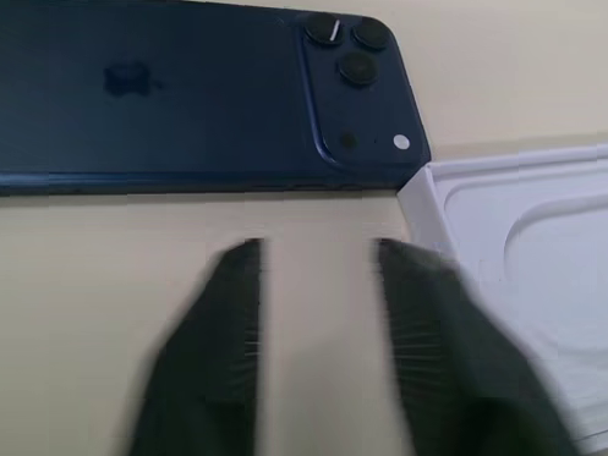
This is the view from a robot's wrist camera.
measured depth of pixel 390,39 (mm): 194
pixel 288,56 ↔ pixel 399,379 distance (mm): 131
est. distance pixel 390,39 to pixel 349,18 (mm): 19
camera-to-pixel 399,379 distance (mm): 83
